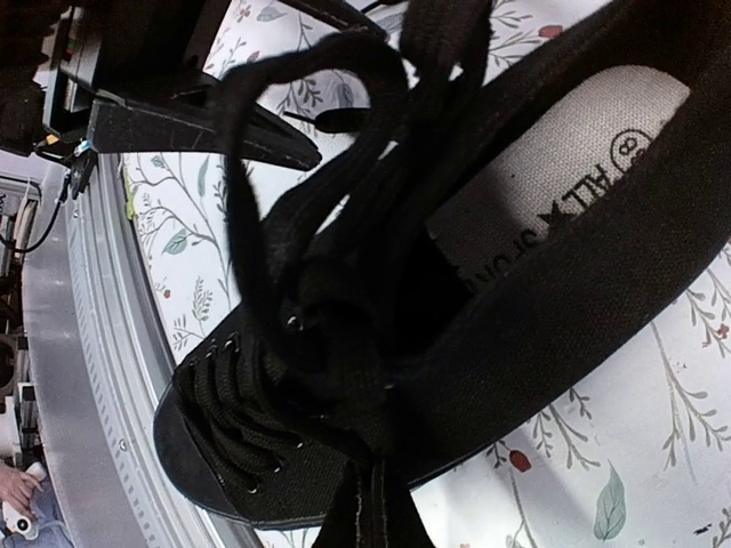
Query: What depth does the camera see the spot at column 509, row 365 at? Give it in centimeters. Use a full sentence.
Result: The spot at column 509, row 365 is at a depth of 7.3 cm.
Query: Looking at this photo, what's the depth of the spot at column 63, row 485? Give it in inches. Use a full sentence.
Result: Measured from the camera, the spot at column 63, row 485 is 16.1 in away.
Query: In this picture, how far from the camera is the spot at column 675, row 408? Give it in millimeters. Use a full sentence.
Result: Relative to the camera, the spot at column 675, row 408 sits at a depth of 83 mm.
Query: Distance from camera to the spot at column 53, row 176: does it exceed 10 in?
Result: Yes
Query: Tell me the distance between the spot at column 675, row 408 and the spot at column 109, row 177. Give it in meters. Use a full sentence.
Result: As the crow flies, the spot at column 675, row 408 to the spot at column 109, row 177 is 0.448 m.
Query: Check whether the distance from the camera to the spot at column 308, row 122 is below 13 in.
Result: Yes
